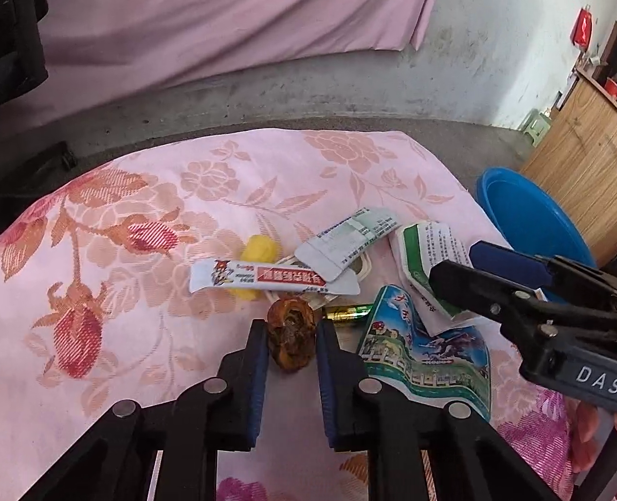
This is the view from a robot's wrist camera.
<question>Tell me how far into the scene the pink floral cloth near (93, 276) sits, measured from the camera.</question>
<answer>Approximately 112 millimeters.</answer>
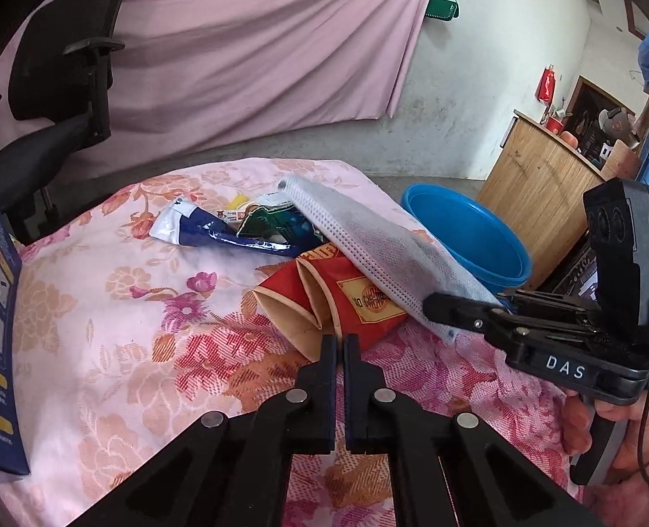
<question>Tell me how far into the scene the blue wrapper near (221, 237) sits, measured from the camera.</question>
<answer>Approximately 185 millimeters.</answer>
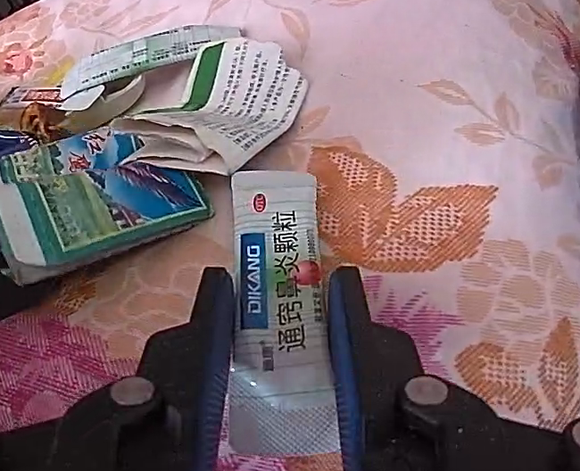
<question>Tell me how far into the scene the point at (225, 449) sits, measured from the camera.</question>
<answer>Approximately 121 millimeters.</answer>
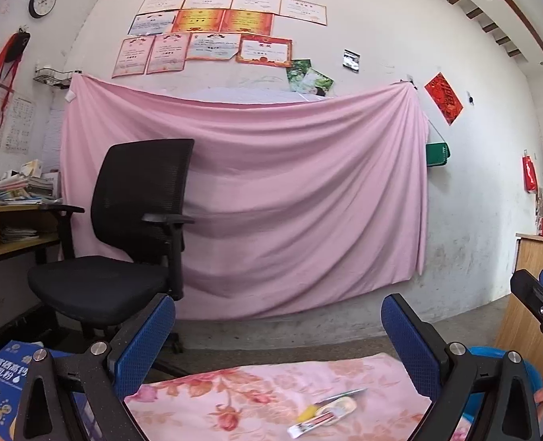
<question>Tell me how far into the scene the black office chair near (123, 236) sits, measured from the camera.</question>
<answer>Approximately 839 millimeters.</answer>
